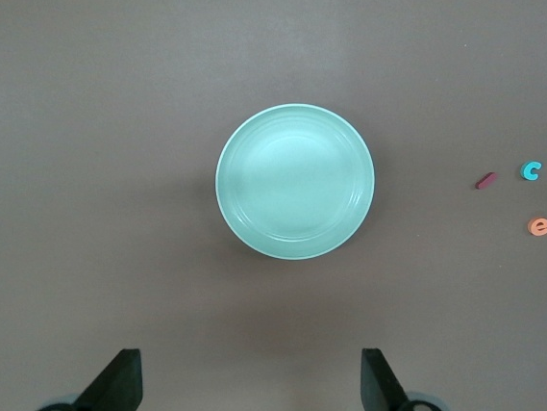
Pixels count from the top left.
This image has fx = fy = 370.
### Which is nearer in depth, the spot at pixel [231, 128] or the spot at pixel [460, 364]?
The spot at pixel [231, 128]

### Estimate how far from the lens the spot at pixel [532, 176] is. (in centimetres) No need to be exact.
About 49 centimetres

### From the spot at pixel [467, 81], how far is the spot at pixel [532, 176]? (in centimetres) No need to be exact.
About 16 centimetres

